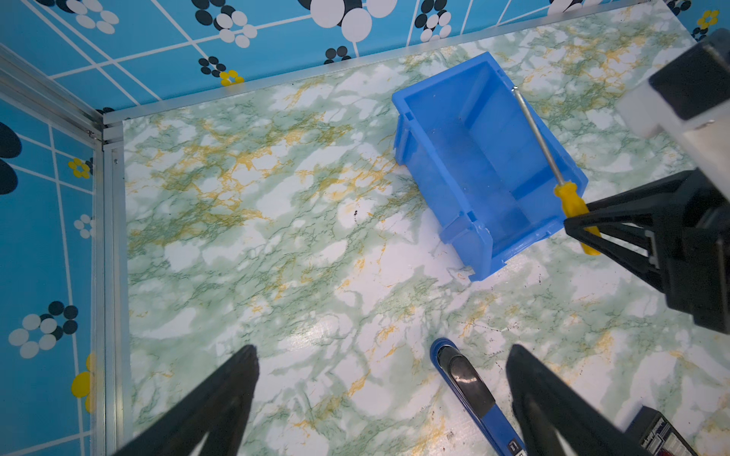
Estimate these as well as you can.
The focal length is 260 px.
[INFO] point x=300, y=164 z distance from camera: 39.9 cm.
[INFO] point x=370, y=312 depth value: 34.6 cm.
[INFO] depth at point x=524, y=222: 39.3 cm.
